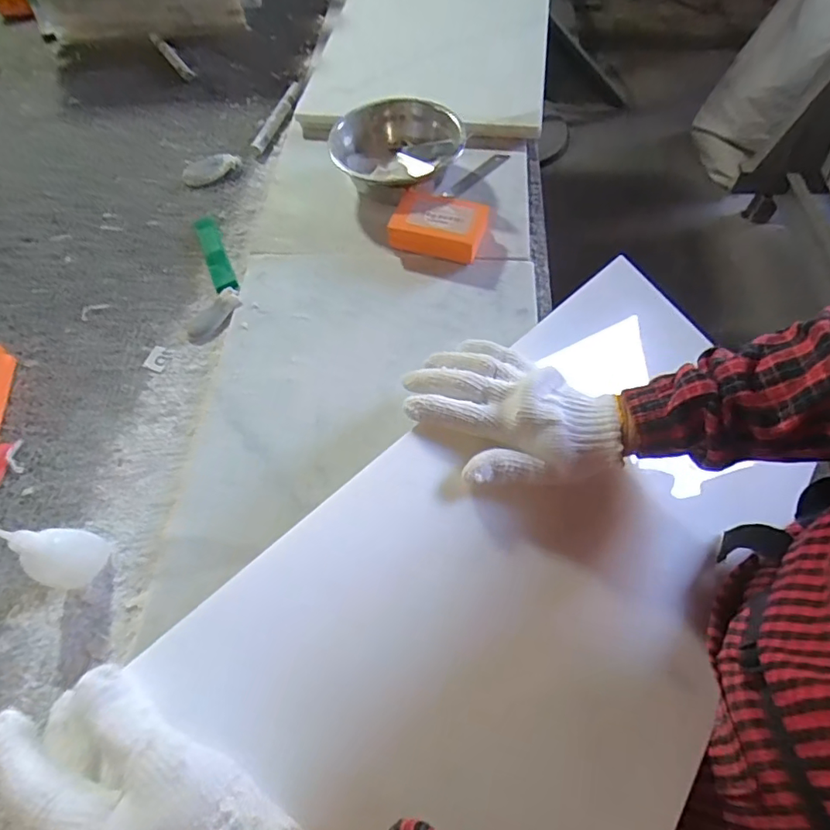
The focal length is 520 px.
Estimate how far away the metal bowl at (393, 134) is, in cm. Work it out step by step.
Edge pixels: (331, 159), (463, 126)
Real size ~ 15.8 cm
Size in pixels = sqrt((463 - 331)**2 + (159 - 126)**2) = 136 px
Depth = focal length * real size / size in pixels = 520 * 15.8 / 136 = 60.4 cm
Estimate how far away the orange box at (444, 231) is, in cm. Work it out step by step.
Edge pixels: (390, 217), (483, 238)
Real size ~ 10.2 cm
Size in pixels = sqrt((483 - 390)**2 + (238 - 217)**2) = 95 px
Depth = focal length * real size / size in pixels = 520 * 10.2 / 95 = 55.8 cm
